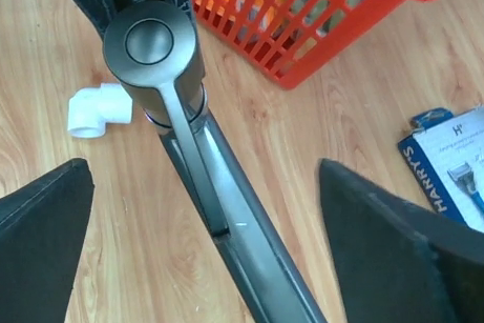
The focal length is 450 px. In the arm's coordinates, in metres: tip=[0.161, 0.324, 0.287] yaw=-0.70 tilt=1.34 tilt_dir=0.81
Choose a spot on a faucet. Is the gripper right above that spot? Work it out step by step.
Faucet: at (149, 44)
Spot straight below the gripper: (190, 173)
Offset right in the picture ≈ -0.018 m
Offset up in the picture ≈ 0.033 m
Picture right, in the arm's axes = (cos(yaw), sin(yaw)) = (cos(-0.70), sin(-0.70)) = (0.765, -0.644)
Picture up, in the arm's axes = (-sin(yaw), cos(yaw)) = (0.644, 0.765)
Move = offset right · picture right + offset up · picture up = -0.018 · (0.765, -0.644) + 0.033 · (0.644, 0.765) = (0.007, 0.037) m
Target = tip + move = (0.161, 0.324) + (0.007, 0.037) = (0.168, 0.361) m
Distance to move = √(0.007² + 0.037²) = 0.038 m
Lined up (within 0.02 m)? 0.038 ≥ 0.02, so no
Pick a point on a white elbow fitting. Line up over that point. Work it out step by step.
White elbow fitting: at (100, 105)
Spot straight below the gripper: (190, 173)
Offset right in the picture ≈ -0.036 m
Offset up in the picture ≈ 0.140 m
Picture right, in the arm's axes = (cos(yaw), sin(yaw)) = (cos(-0.70), sin(-0.70)) = (0.765, -0.644)
Picture up, in the arm's axes = (-sin(yaw), cos(yaw)) = (0.644, 0.765)
Move = offset right · picture right + offset up · picture up = -0.036 · (0.765, -0.644) + 0.140 · (0.644, 0.765) = (0.063, 0.130) m
Target = tip + move = (0.161, 0.324) + (0.063, 0.130) = (0.224, 0.454) m
Distance to move = √(0.063² + 0.130²) = 0.144 m
Lined up before the move (within 0.02 m)? 0.144 ≥ 0.02, so no
